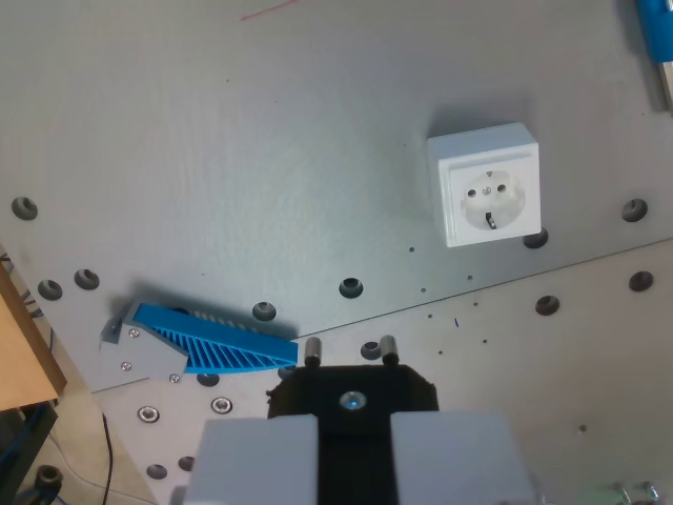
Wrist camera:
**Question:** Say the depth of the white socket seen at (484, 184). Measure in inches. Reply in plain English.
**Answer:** The distance between the lens and the white socket seen at (484, 184) is 16.2 in.

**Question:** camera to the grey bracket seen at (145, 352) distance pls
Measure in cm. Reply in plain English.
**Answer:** The depth of the grey bracket seen at (145, 352) is 45.2 cm.

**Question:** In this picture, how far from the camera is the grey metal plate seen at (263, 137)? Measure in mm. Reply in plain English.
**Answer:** Measured from the camera, the grey metal plate seen at (263, 137) is 427 mm away.

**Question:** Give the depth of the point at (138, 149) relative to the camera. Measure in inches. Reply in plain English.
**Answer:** The point at (138, 149) sits 16.9 in from the camera.

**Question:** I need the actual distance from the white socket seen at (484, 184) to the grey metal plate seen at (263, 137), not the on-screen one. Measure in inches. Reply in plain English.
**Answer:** The Euclidean distance from the white socket seen at (484, 184) to the grey metal plate seen at (263, 137) measures 5.9 in.

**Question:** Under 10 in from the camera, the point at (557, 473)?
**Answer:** no

